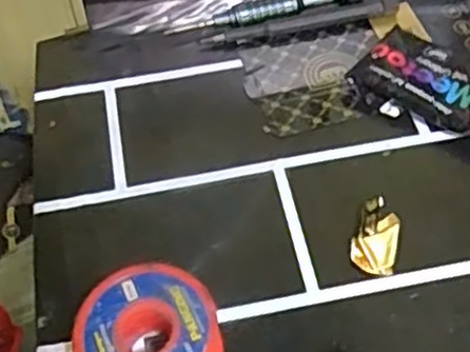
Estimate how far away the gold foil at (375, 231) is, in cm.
32.4
